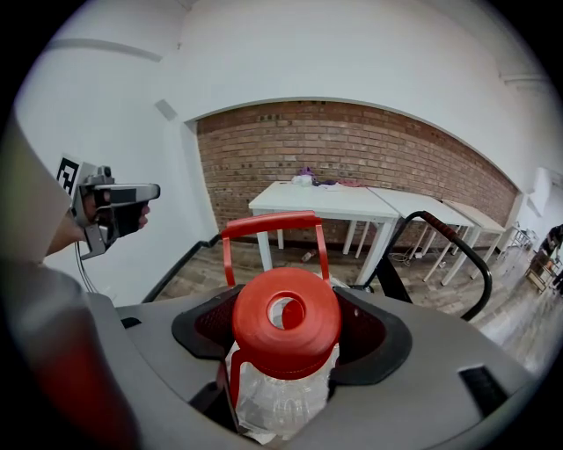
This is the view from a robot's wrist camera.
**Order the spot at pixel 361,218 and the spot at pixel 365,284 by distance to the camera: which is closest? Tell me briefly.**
It's the spot at pixel 361,218.

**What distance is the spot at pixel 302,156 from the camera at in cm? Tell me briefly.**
104.4 centimeters from the camera.

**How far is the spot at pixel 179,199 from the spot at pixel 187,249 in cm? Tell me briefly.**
It's about 57.1 centimeters.

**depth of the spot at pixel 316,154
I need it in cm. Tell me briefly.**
Close to 101.9 centimeters.

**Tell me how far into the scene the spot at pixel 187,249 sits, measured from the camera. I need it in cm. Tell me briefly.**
The depth is 129.8 centimeters.

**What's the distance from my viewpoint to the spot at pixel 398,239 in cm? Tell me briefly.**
About 127.1 centimeters.

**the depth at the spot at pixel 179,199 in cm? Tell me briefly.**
The spot at pixel 179,199 sits about 113.7 centimeters away.

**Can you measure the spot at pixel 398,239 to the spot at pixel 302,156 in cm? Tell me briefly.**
Straight line: 140.2 centimeters.

